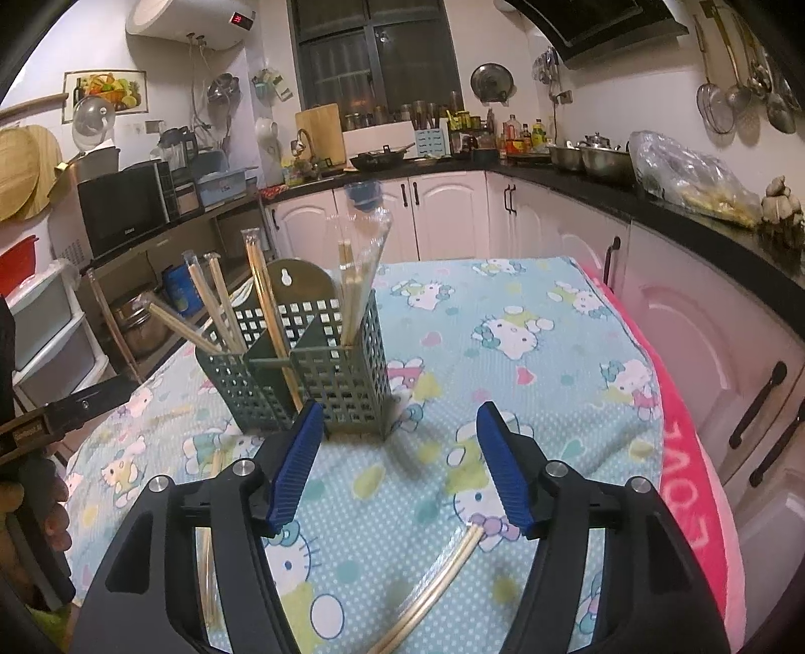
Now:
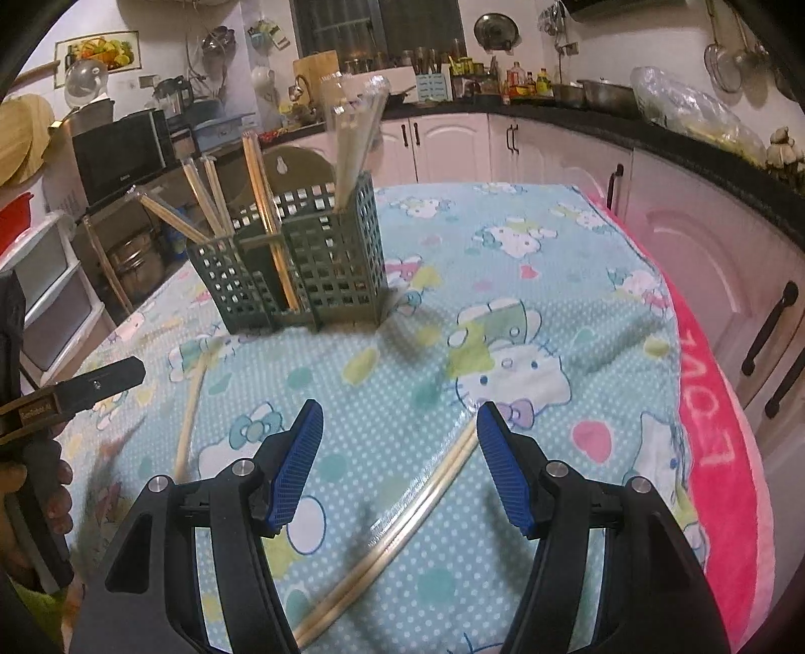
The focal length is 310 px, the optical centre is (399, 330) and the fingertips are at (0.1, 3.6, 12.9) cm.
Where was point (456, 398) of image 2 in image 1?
[453, 513]
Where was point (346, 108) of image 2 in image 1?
[352, 264]
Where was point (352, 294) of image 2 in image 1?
[359, 413]
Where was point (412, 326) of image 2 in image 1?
[415, 442]
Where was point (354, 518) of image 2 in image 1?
[367, 612]
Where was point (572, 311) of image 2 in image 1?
[563, 423]
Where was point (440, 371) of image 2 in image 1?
[439, 490]
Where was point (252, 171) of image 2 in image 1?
[257, 281]
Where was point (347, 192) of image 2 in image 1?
[354, 330]
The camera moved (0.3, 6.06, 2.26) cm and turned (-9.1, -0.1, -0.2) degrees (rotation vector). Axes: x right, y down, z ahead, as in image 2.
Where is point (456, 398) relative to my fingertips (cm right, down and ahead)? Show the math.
Same point in image 1: (453, 513)
Lens distortion: too large to triangulate
Depth by eye ≈ 19.9 cm
Right of the camera = (x - centre x) × depth / focal length = (456 - 399) × 19.9 / 310 = 3.7 cm
Down from the camera = (y - centre y) × depth / focal length = (398 - 330) × 19.9 / 310 = 4.4 cm
From the fingertips = (right, down, depth) - fingertips = (3.7, 4.4, 19.9) - (0.1, 3.6, 12.9) = (3.6, 0.8, 7.0) cm
Between the fingers? no
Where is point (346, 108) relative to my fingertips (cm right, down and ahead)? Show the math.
Same point in image 1: (352, 264)
Lens distortion: too large to triangulate
Depth by eye ≈ 14.4 cm
Right of the camera ≈ -3.1 cm
Down from the camera ≈ -12.9 cm
From the fingertips = (right, down, depth) - fingertips = (-3.1, -12.9, 14.4) - (0.1, 3.6, 12.9) = (-3.2, -16.5, 1.5) cm
Between the fingers? no
